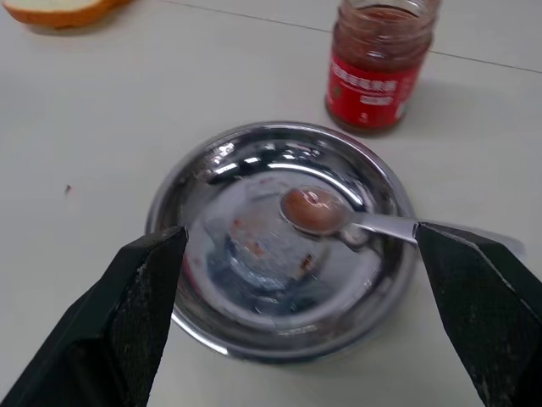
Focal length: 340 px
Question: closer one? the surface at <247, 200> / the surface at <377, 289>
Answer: The surface at <377, 289>

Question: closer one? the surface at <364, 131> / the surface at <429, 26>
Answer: The surface at <429, 26>

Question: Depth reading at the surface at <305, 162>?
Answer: 213 millimetres

